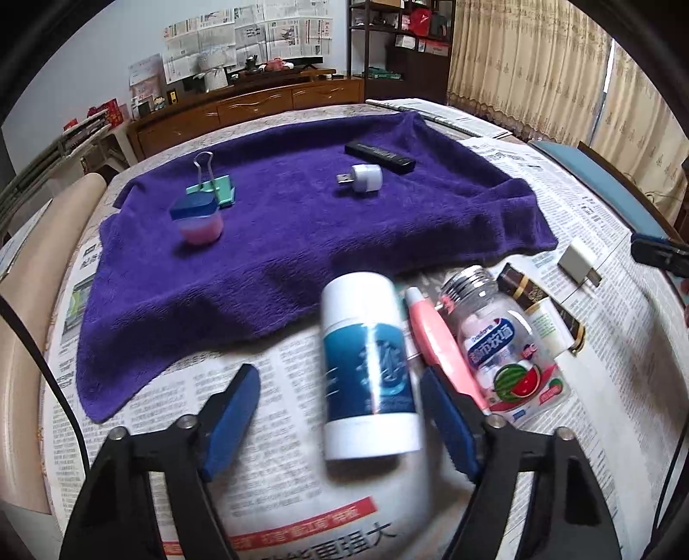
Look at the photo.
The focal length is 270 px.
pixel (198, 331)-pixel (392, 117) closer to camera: Pixel (198, 331)
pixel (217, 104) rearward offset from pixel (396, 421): 1246 millimetres
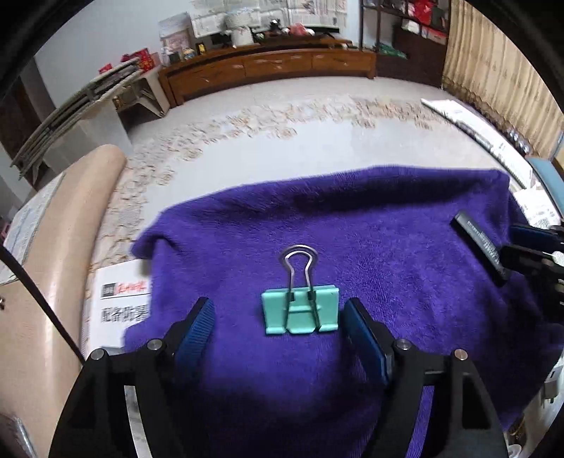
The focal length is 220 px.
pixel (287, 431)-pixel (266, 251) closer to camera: Pixel (287, 431)
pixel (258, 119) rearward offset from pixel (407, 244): 121 millimetres
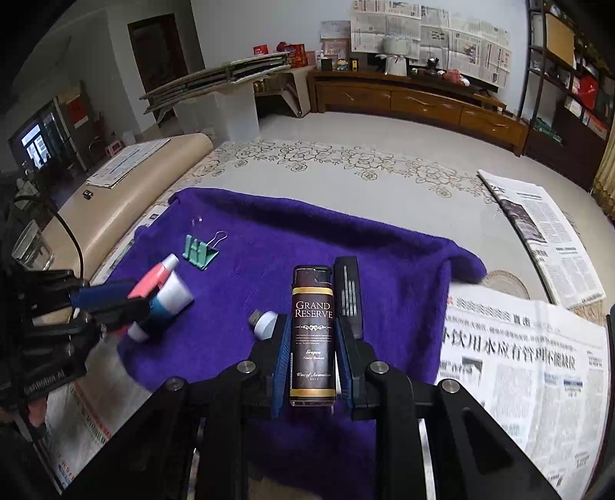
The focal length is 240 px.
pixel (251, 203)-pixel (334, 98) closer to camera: Pixel (251, 203)
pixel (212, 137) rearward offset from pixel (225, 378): 1251 millimetres
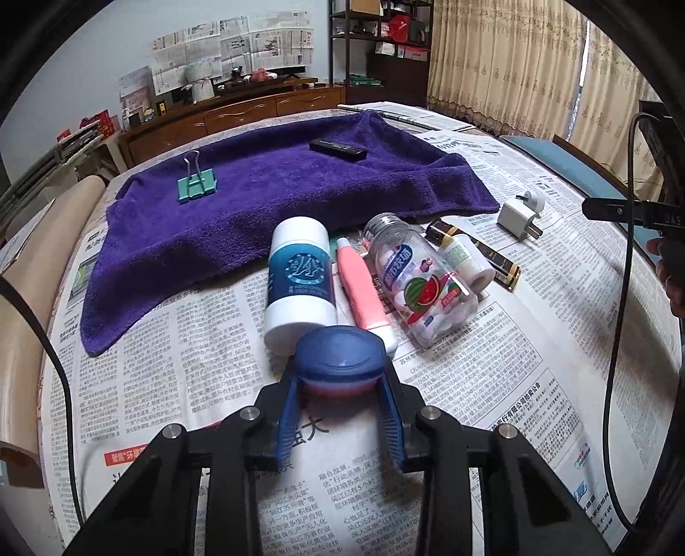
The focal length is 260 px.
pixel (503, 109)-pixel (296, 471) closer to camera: Pixel (296, 471)
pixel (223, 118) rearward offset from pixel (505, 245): 1285 millimetres
